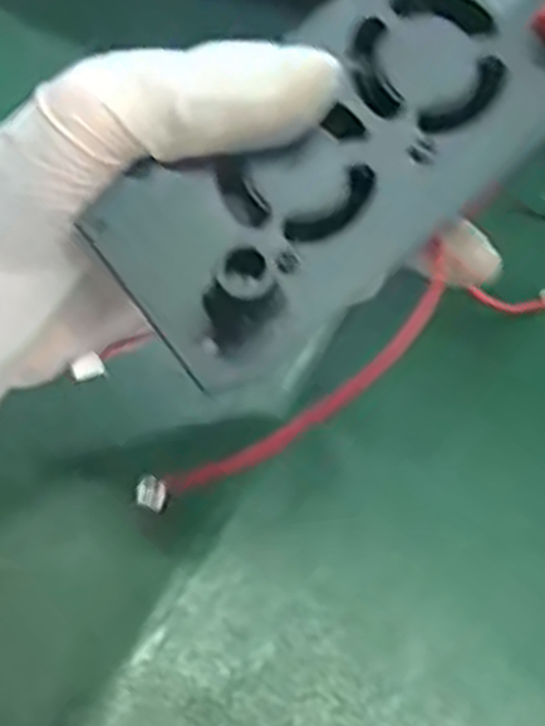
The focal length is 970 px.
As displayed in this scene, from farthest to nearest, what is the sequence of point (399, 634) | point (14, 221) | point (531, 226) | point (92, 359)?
1. point (531, 226)
2. point (399, 634)
3. point (92, 359)
4. point (14, 221)

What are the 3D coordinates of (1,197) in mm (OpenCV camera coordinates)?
(-61, -37, 224)

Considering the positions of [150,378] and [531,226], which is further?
[531,226]

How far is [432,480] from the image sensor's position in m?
0.32

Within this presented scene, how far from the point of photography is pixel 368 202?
230 mm

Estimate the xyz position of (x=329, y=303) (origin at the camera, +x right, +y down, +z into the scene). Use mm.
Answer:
(13, -14, 228)

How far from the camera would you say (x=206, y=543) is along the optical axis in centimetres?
29.8

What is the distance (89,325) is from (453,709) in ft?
0.50

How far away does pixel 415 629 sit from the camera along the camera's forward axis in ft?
0.95

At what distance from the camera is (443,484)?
31.8cm

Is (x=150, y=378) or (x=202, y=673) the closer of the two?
(x=202, y=673)

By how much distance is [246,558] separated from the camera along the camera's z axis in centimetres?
29.7

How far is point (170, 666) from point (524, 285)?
182 mm

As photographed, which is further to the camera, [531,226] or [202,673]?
[531,226]

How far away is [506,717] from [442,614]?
3.5 centimetres

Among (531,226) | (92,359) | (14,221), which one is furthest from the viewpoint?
(531,226)

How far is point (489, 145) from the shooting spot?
0.23 m

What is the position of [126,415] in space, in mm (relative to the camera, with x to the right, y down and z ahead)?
(-47, 17, 309)

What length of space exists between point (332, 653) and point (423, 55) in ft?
0.55

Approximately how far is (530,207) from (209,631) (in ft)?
0.65

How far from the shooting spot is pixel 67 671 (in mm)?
276

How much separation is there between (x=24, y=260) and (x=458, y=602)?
0.543ft

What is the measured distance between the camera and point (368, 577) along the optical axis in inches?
11.74
